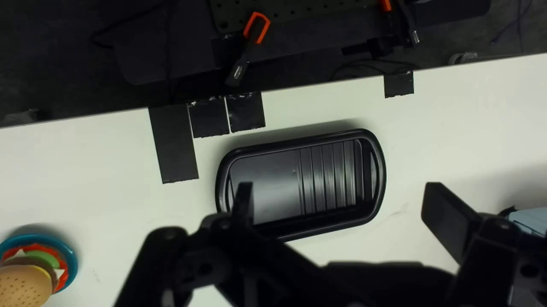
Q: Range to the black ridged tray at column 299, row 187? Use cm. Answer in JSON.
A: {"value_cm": 48.0}
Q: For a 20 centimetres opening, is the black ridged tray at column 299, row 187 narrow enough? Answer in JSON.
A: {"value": true}
